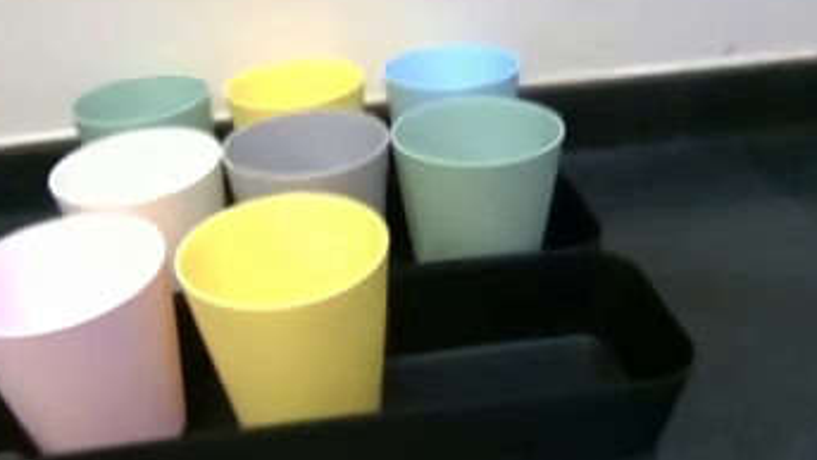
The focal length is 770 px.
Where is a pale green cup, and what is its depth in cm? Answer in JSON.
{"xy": [472, 144], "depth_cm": 41.7}
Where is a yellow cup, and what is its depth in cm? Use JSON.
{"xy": [282, 258], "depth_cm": 32.1}
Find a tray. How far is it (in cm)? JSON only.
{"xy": [537, 339], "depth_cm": 36.4}
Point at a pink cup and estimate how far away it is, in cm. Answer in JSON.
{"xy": [86, 268], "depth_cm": 31.8}
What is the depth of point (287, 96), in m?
0.488
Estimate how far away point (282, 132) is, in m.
0.405
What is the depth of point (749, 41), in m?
0.555
